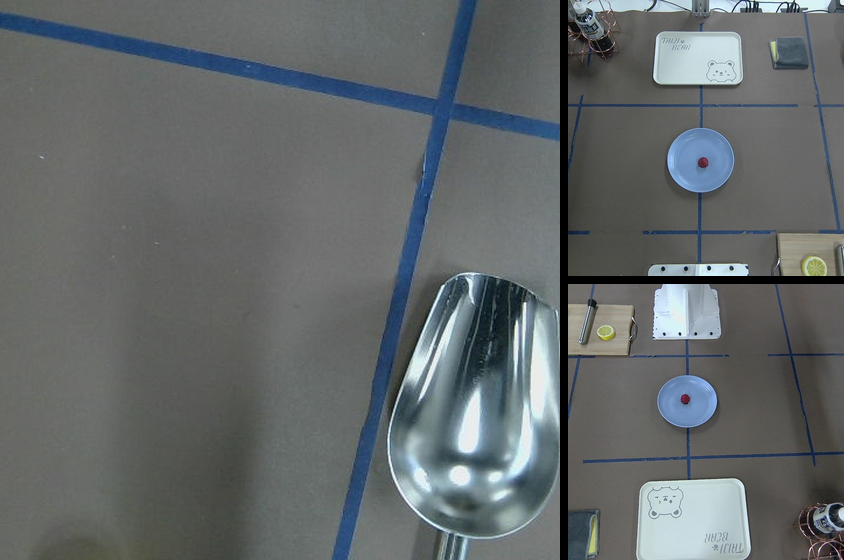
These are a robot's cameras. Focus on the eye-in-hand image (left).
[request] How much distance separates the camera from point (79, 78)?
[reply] 34.3 cm or so.
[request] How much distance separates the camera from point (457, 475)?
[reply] 31.9 cm or so.
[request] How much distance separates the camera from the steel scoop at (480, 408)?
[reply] 32.0 cm or so.
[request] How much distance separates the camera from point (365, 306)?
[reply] 34.0 cm or so.
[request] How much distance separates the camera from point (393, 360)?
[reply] 34.1 cm or so.
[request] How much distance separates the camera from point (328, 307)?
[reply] 34.1 cm or so.
